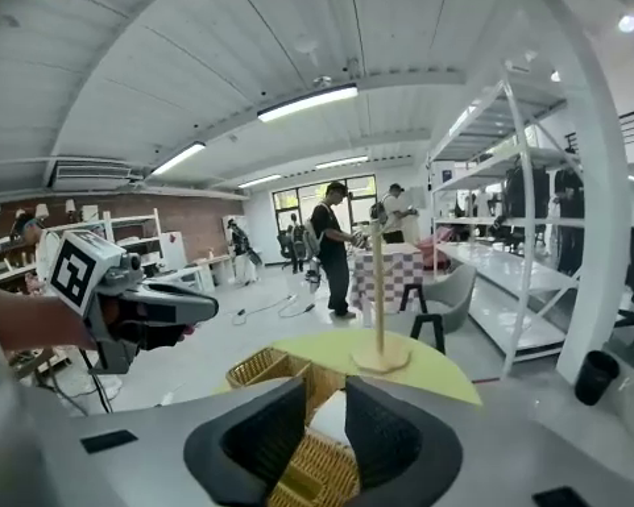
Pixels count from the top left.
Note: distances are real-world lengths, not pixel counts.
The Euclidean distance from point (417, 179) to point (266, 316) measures 485 cm.
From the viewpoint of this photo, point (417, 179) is 477 cm away.
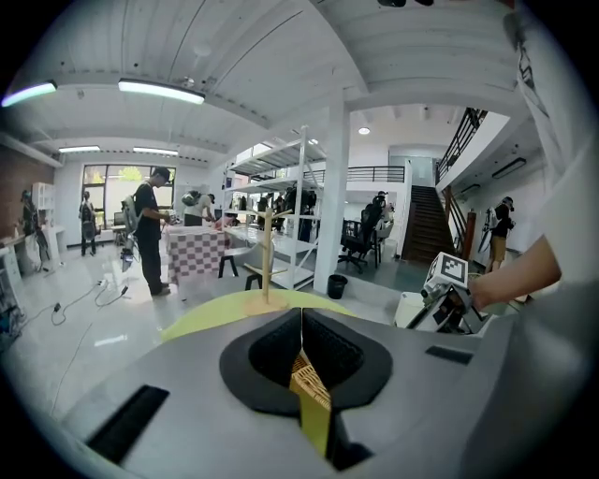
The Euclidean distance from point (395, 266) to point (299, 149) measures 249 cm.
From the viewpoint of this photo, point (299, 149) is 156 cm away.
